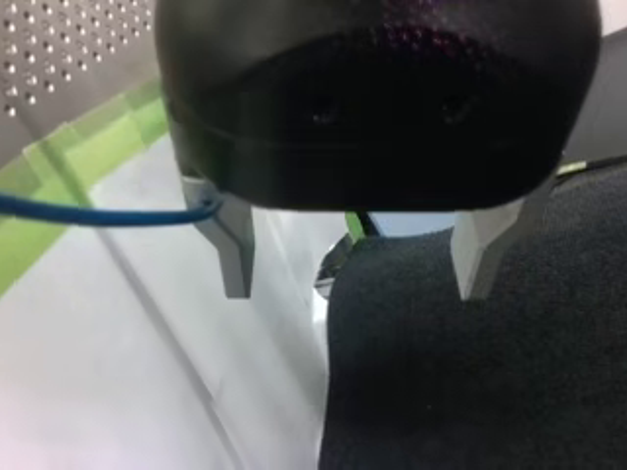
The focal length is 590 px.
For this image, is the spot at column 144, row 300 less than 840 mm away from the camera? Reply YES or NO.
YES.
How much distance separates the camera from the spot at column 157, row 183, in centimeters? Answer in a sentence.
The spot at column 157, row 183 lies at roughly 46.2 cm from the camera.
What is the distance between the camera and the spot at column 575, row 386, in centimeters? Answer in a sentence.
From the viewpoint of this photo, the spot at column 575, row 386 is 57.1 cm away.
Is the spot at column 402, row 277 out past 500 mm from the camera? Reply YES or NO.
YES.
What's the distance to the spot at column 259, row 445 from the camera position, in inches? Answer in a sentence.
The spot at column 259, row 445 appears at a camera distance of 20.1 in.
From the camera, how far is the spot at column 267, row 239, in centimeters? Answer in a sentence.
The distance between the lens and the spot at column 267, row 239 is 63.1 cm.
